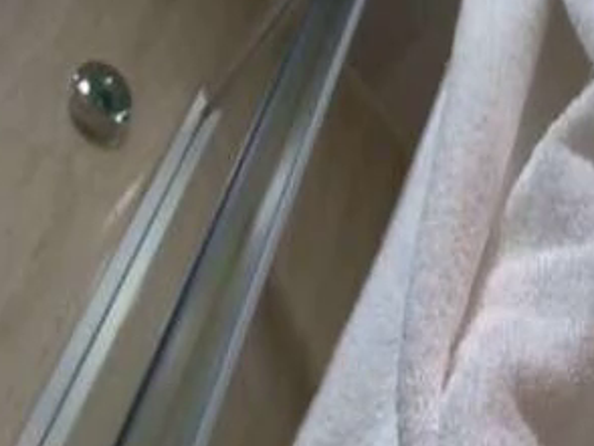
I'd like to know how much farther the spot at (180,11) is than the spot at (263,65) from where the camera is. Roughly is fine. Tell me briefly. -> About 0.17 m further away.
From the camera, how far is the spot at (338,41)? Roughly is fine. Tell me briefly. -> Maybe 0.78 m.
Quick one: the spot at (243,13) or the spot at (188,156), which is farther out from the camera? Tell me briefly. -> The spot at (243,13), by depth.
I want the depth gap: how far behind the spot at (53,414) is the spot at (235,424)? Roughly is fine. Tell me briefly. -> Roughly 0.16 m farther from the camera.
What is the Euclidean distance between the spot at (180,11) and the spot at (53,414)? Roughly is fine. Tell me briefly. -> approx 0.62 m
